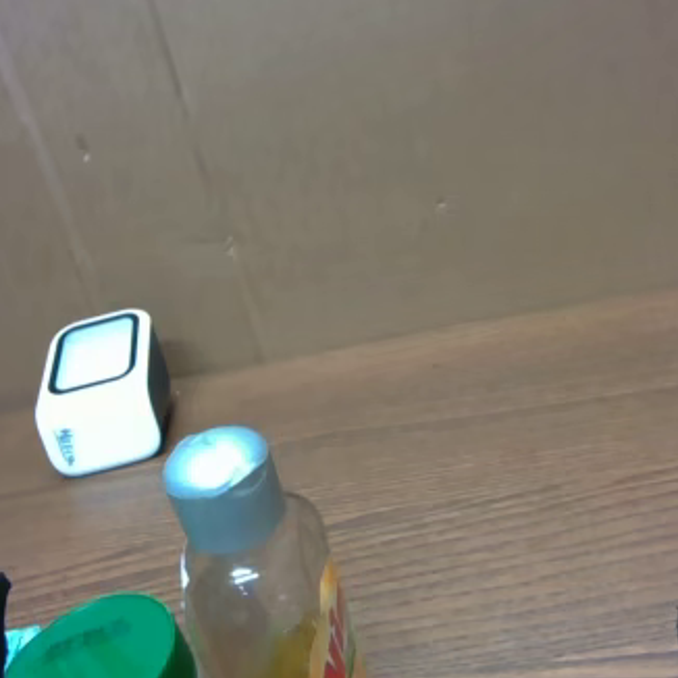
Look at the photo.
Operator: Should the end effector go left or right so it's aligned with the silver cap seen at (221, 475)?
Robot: Left.
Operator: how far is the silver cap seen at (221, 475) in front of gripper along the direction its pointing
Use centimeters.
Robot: Looks like 8.2 centimeters.
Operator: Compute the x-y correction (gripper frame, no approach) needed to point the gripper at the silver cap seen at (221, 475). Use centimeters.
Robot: The alignment correction needed for the silver cap seen at (221, 475) in the gripper's own frame is 3.8 centimeters to the left and 3.5 centimeters down.
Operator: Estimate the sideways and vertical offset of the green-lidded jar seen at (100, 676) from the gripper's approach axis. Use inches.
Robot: To center the green-lidded jar seen at (100, 676) on the tool axis, the gripper moves 3.6 inches to the left and 5.0 inches down.
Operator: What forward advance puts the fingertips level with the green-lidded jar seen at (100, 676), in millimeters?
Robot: The green-lidded jar seen at (100, 676) is 93 millimeters ahead.
